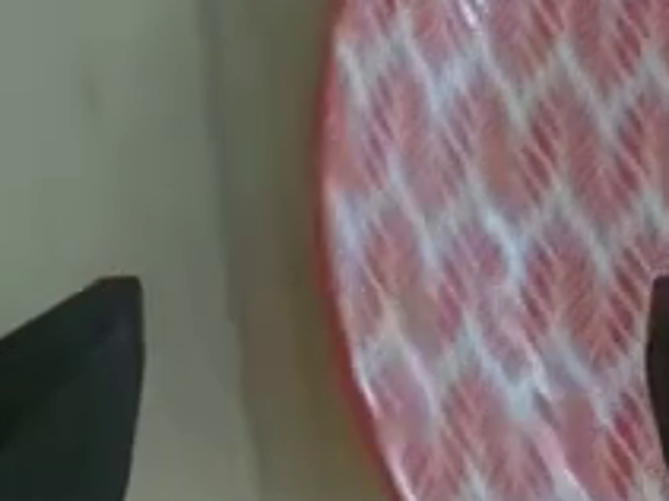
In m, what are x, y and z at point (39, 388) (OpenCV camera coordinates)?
(-0.022, 0.010, 0.079)

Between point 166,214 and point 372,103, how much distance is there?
0.037 m

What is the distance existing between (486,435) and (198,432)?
1.72 inches

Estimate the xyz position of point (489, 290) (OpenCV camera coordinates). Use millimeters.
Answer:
(24, 6, 160)

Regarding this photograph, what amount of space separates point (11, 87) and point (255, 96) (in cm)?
3.9

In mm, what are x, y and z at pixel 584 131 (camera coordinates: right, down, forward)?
(41, -19, 165)

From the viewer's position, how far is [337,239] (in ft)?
0.483

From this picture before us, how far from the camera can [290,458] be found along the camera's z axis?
0.161 meters

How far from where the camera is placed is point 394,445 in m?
0.148

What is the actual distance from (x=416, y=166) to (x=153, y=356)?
0.163 ft

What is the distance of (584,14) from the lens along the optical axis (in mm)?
165

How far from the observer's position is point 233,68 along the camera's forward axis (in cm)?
16.4

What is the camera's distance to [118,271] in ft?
0.527

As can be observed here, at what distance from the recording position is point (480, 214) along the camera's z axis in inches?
6.30

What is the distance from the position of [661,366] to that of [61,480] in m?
0.059

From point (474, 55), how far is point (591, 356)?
0.051m

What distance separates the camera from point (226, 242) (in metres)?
0.163

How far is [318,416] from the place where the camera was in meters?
0.161
